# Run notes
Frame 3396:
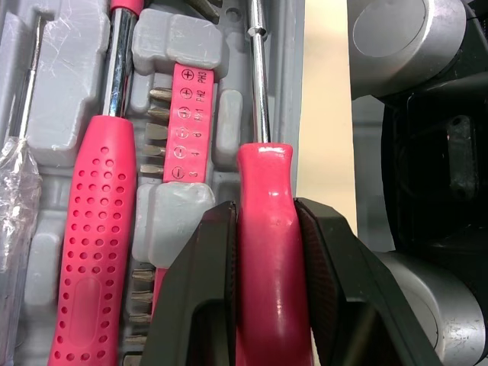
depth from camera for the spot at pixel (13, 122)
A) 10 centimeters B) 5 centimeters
A

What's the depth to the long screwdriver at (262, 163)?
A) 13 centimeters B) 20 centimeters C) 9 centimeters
C

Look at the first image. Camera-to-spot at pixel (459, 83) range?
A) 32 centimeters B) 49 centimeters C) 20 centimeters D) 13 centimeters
C

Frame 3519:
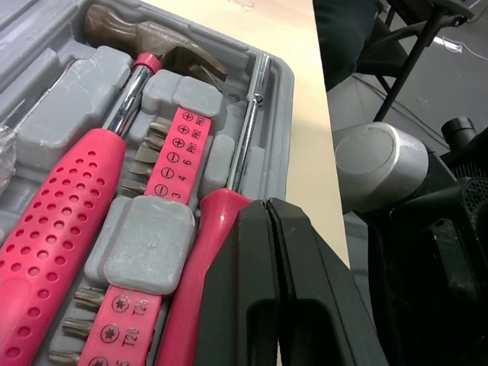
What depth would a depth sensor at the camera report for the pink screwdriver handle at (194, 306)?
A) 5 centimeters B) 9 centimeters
B

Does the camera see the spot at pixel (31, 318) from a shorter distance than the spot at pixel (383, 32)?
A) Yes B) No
A

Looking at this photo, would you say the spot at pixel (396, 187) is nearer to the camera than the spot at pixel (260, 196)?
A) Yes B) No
B

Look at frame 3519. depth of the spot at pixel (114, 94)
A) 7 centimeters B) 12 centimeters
B

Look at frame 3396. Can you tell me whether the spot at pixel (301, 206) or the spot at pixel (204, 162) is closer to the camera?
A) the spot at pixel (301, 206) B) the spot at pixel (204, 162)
A

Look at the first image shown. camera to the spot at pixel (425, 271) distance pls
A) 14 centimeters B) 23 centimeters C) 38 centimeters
B

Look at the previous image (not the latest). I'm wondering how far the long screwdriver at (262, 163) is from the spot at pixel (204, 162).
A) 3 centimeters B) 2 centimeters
A

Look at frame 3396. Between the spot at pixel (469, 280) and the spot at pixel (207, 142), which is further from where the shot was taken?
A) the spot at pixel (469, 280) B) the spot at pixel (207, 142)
A

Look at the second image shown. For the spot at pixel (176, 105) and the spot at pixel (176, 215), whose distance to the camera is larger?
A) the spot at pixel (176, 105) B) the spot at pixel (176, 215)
A

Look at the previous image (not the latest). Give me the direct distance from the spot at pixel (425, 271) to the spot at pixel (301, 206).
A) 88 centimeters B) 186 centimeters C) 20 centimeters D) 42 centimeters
C

